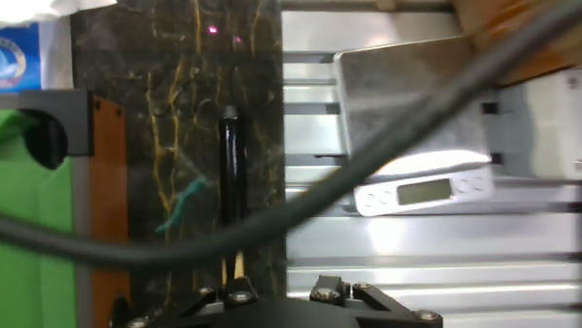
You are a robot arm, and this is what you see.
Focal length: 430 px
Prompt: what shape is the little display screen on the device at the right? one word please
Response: rectangular

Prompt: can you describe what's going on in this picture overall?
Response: it's a view from above of a dark, gold-veined surface next to a ribbed metal one. a digital scale sits on the metal side and a black pen-like stick lies on the dark side, with something green at the left edge. a thick, blurry dark cable cuts across the view, and parts of the gripper show at the bottom.

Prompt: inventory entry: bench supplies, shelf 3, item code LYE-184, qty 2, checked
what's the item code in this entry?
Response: LYE-184

Prompt: whats closer to the camera the white digital scale at x=392, y=78 or the spot at pixel x=32, y=49
Response: The spot at pixel x=32, y=49.

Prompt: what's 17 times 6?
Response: it's 102

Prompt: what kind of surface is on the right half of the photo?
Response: it's a shiny silver metal surface with ridges or slats running across it.

